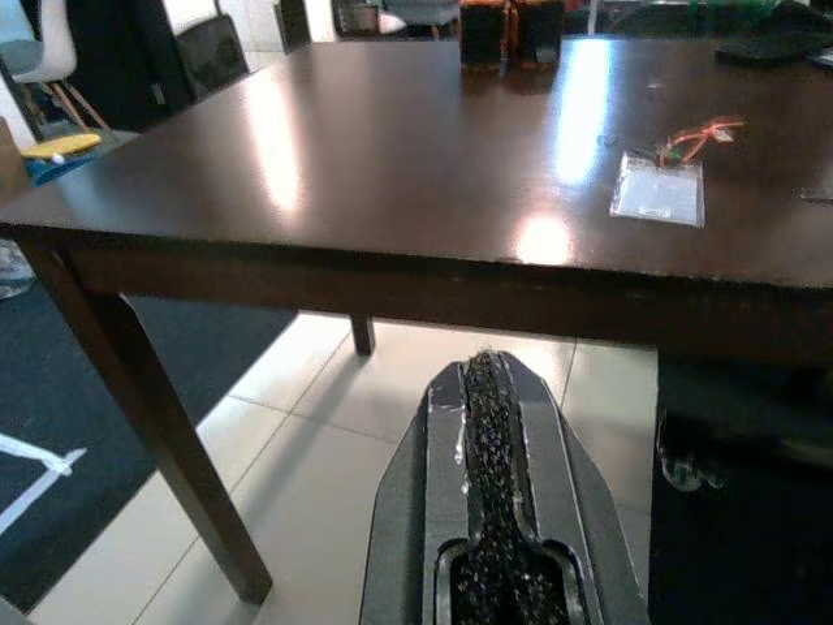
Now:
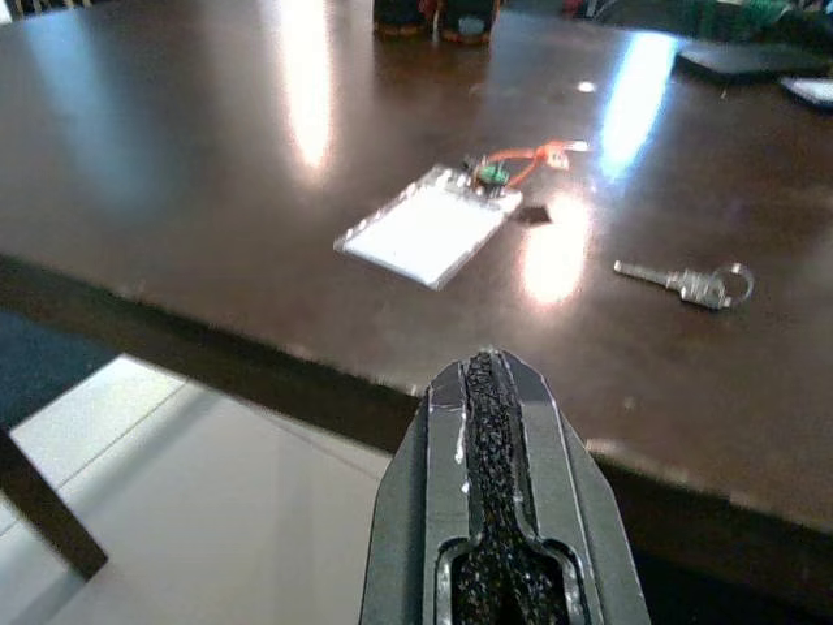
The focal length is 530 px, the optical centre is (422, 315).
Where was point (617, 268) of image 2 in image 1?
out of view
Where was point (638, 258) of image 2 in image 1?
out of view
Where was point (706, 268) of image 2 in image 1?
out of view
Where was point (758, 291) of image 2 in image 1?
out of view
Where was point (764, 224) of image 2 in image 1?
out of view
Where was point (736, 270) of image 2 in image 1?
out of view
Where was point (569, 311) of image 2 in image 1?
out of view
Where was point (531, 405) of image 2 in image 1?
on the gripper
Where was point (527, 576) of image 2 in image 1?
on the gripper
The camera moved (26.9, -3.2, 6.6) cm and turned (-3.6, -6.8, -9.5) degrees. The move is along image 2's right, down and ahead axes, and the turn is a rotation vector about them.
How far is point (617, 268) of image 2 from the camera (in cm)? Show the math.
Same point in image 1: out of view, so can't triangulate
Estimated depth: about 27.1 cm
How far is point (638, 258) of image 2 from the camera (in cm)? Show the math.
Same point in image 1: out of view, so can't triangulate
Estimated depth: about 27.9 cm
